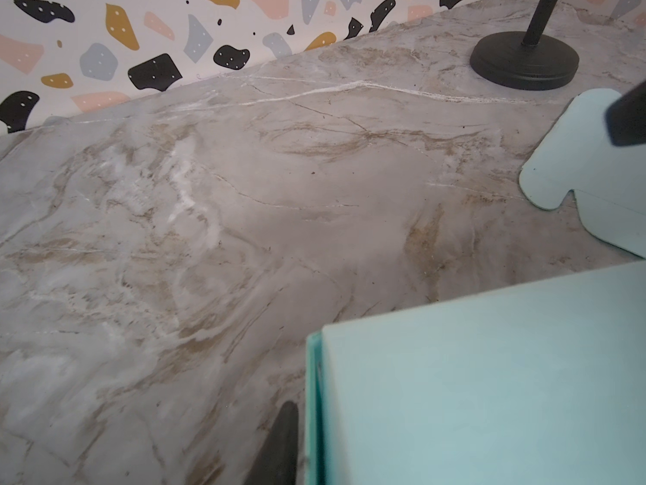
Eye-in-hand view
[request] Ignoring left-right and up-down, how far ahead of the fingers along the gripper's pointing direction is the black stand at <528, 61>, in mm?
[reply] 316
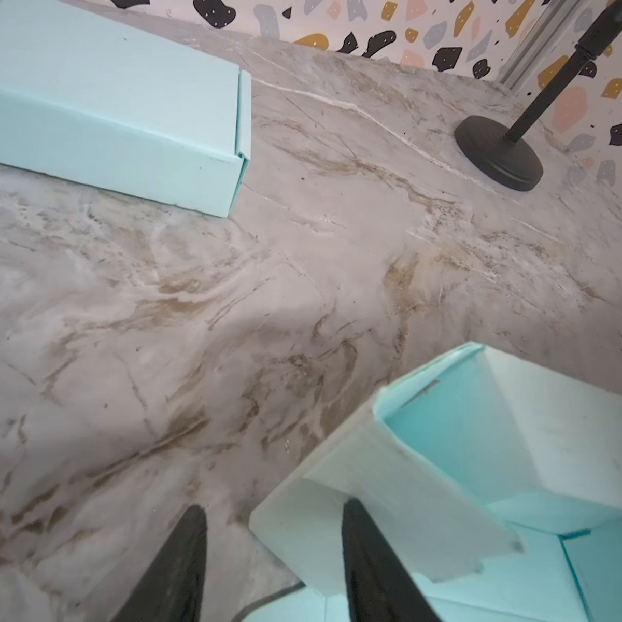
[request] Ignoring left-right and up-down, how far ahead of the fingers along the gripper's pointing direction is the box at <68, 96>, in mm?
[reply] 150
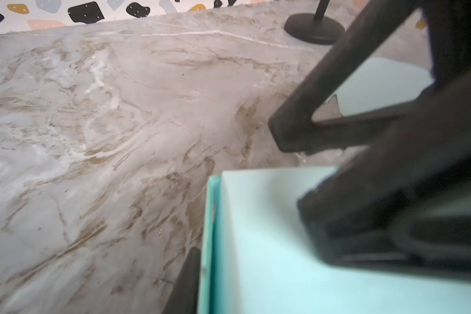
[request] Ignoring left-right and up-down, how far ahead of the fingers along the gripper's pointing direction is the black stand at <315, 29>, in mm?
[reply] 362
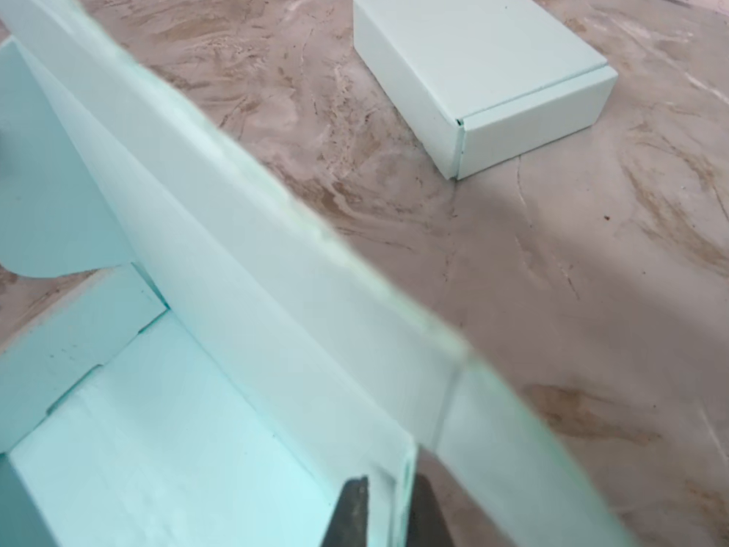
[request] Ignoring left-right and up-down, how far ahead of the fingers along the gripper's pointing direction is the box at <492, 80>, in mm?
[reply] 224
